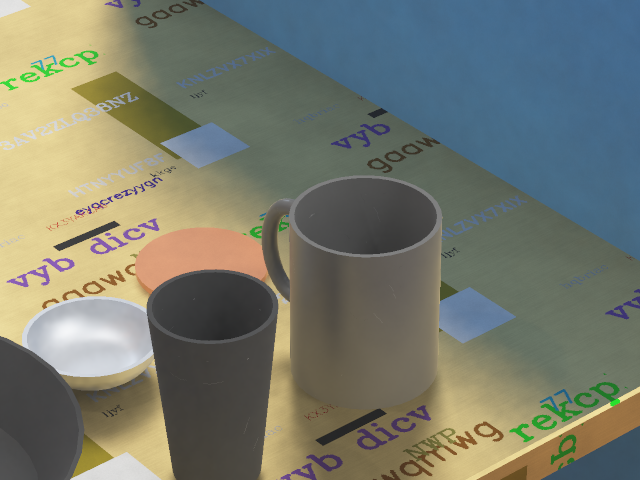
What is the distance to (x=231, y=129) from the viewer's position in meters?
1.801

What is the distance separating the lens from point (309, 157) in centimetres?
176.9

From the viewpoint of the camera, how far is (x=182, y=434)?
1440 mm

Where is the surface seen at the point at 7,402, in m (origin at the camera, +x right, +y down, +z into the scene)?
(-0.181, 0.094, 1.505)

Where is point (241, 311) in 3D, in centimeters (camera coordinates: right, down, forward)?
(-4.4, 4.0, 145.7)

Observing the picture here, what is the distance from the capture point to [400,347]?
59.46 inches

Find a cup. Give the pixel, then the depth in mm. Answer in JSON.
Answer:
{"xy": [214, 374], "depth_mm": 1405}

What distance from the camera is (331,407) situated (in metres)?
1.530

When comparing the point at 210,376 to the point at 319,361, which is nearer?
the point at 210,376

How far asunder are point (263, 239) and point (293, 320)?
0.066 metres

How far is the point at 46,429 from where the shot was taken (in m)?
1.476

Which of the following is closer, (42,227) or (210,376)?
(210,376)

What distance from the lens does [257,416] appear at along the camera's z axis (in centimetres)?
144.1

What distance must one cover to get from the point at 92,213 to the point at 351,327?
279 millimetres

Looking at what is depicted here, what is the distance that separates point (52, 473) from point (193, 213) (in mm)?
306

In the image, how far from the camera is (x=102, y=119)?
1.812 meters

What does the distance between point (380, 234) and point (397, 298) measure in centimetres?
8.1

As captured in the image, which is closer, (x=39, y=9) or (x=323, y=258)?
(x=323, y=258)
